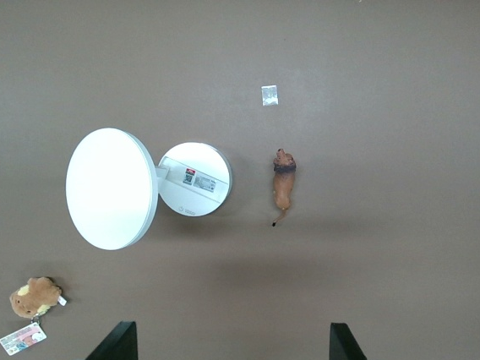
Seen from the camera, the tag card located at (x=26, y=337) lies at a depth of 61.3 cm.
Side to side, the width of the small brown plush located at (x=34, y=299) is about 8.0 cm.
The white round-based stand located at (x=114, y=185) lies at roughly 31.3 cm from the camera.
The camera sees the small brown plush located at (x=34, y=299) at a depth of 57.3 cm.
